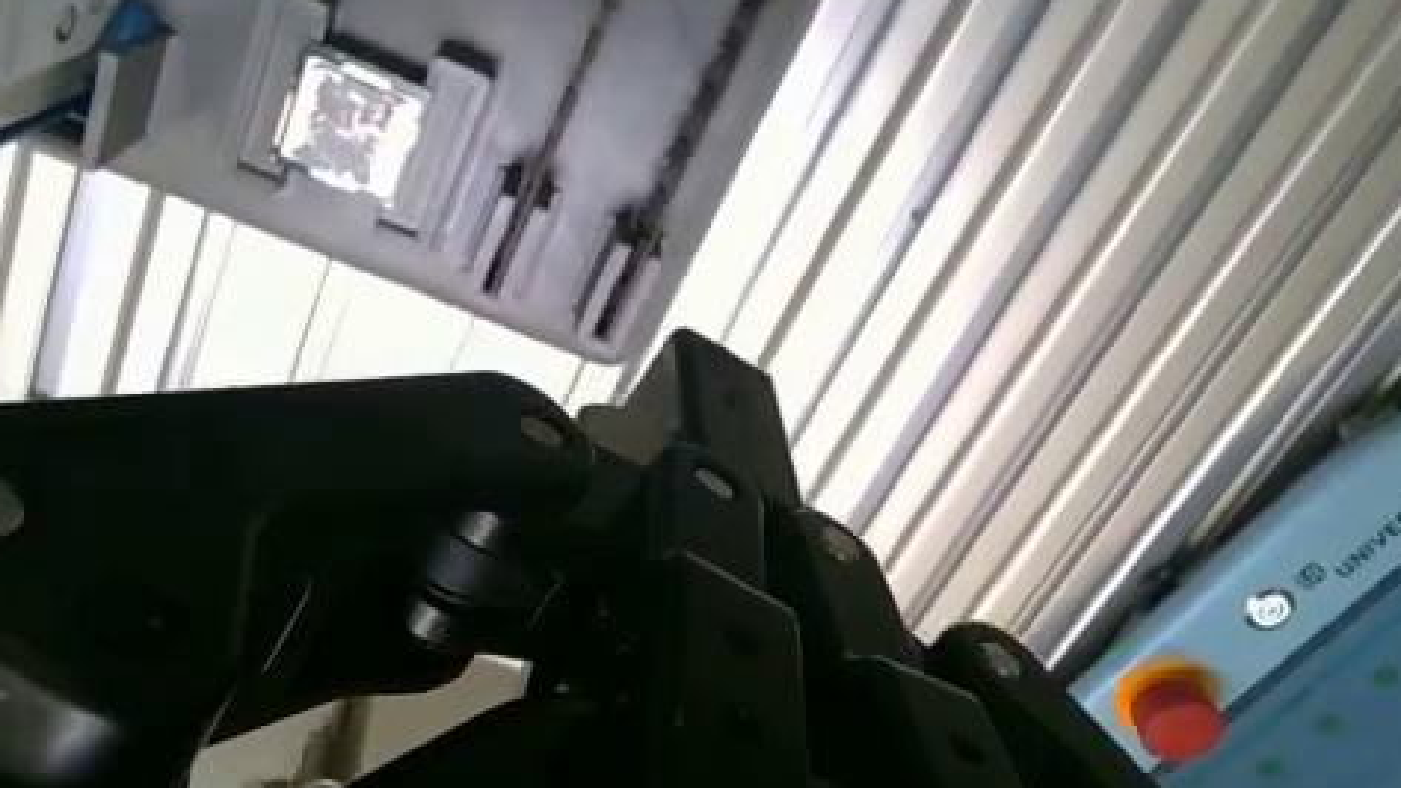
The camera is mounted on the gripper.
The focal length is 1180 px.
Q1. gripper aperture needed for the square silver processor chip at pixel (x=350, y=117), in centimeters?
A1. Approx. 3.6 centimeters.

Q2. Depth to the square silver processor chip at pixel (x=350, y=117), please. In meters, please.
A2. Approx. 0.329 meters.

